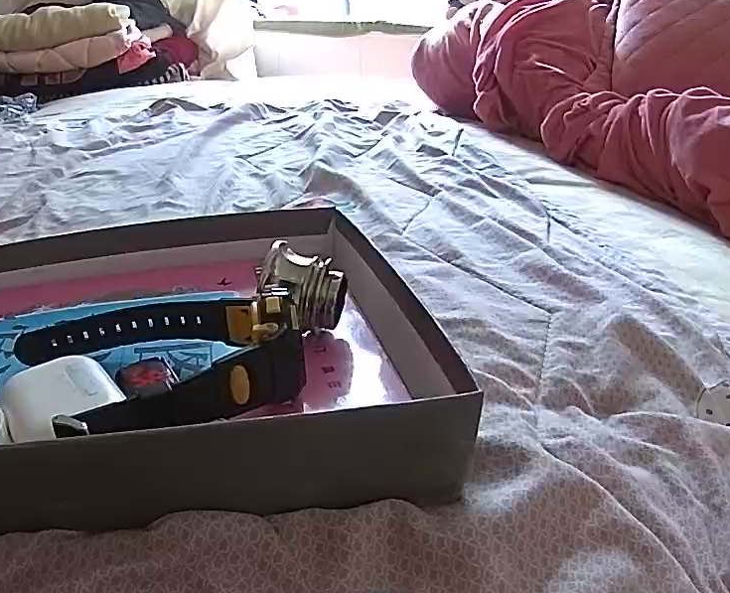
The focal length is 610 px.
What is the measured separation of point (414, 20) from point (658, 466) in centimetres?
310.3

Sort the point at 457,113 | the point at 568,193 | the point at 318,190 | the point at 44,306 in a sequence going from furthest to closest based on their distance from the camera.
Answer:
the point at 457,113
the point at 568,193
the point at 318,190
the point at 44,306

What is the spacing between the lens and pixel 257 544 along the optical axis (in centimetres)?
17.3

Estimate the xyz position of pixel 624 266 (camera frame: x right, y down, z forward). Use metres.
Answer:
(0.196, -0.032, 0.431)

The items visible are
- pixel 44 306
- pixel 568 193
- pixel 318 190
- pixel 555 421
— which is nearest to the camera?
pixel 555 421

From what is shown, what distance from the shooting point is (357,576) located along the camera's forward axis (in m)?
0.17

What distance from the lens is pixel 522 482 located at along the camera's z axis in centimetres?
19.3

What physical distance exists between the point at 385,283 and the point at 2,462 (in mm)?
193

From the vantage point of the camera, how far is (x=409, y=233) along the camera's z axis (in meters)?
0.46

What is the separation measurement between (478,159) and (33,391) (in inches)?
23.00

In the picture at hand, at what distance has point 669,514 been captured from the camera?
19.7 cm

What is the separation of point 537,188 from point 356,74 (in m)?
2.43

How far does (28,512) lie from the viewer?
0.16 m

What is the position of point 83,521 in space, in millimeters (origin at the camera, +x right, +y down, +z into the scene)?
(-88, 71, 169)

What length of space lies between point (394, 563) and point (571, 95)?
819 mm

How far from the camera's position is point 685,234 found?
0.59m

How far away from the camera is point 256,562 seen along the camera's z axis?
0.17 meters

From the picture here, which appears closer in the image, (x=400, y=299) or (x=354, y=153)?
(x=400, y=299)

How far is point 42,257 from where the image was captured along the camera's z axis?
0.35 metres

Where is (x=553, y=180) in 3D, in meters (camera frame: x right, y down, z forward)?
(0.233, -0.147, 0.713)

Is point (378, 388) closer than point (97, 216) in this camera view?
Yes

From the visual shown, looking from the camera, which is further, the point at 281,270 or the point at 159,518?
the point at 281,270

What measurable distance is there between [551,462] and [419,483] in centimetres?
4.7
